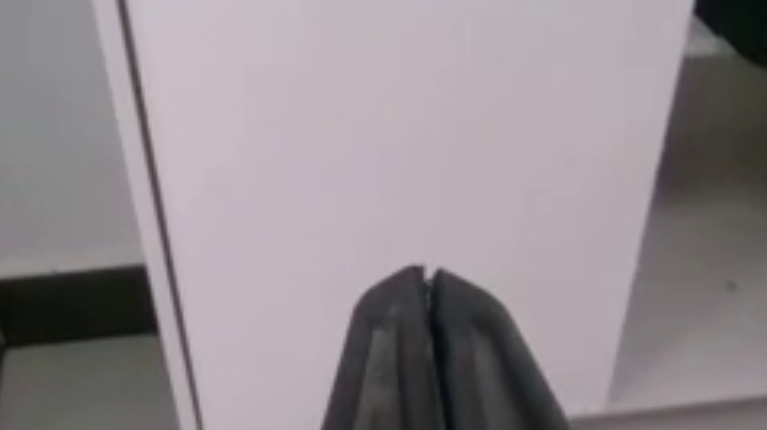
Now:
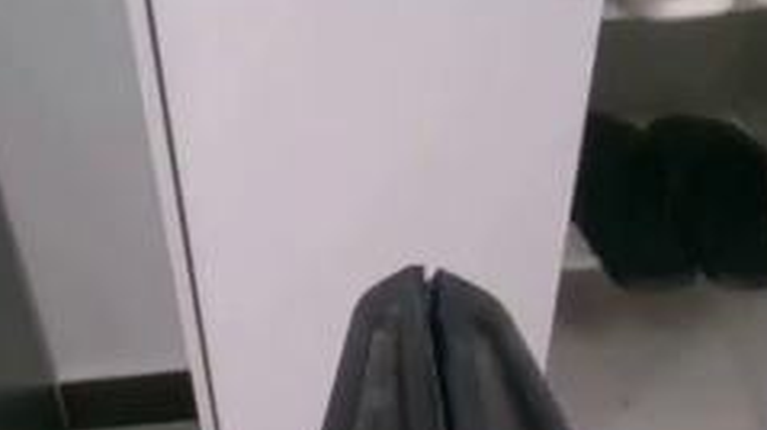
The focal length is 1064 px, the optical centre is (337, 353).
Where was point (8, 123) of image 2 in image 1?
out of view
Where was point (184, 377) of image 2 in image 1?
[145, 283]
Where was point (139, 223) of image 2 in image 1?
[81, 52]
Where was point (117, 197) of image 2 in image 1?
[49, 14]
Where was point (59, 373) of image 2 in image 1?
out of view
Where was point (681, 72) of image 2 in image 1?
out of view
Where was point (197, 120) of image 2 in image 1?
out of view
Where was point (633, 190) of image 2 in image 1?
out of view
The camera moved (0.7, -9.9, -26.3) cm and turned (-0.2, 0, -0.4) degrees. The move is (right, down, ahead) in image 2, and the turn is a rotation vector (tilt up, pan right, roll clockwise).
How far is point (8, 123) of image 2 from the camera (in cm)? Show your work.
Match in image 1: out of view, so can't triangulate
Depth by eye: about 96.0 cm
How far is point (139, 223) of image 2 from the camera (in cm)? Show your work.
Match in image 1: (81, 52)
Lens distortion: small
Without the rotation = (81, 52) rotated by (0.2, 0, 0.4) degrees = (83, 46)
Shift in y = 46 - 223 = -177 px
Pixels from centre = 46 - 353 = -307 px
Depth = (focal length * move down - pixels from centre * move ahead) / shift = (1064 * (-9.9) - (-307) * (-26.3)) / (-177) = (-10533.6 - 8074.1) / (-177) = -18607.7 / (-177) = 105.1 cm
